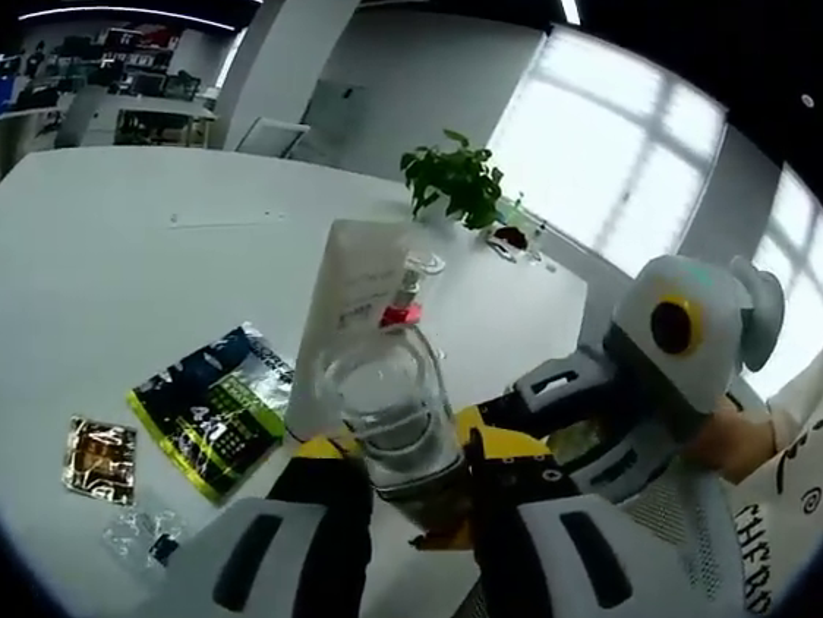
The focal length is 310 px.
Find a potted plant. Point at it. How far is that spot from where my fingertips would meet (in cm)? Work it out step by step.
Where the fingertips would meet: at (413, 406), depth ≈ 12.4 cm
Potted plant: at (457, 177), depth ≈ 92.5 cm
Ahead = object depth − fingertip depth = 92.5 − 12.4 = 80.1 cm
Right of the fingertips ≈ 12.0 cm
Down from the fingertips ≈ -39.3 cm
Straight-line distance = √(ahead² + right² + down²) = √(80.1² + 12.0² + (-39.3)²) = 90.0 cm
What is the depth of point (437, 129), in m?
2.517
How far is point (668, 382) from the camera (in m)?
0.100
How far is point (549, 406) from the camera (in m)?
0.130
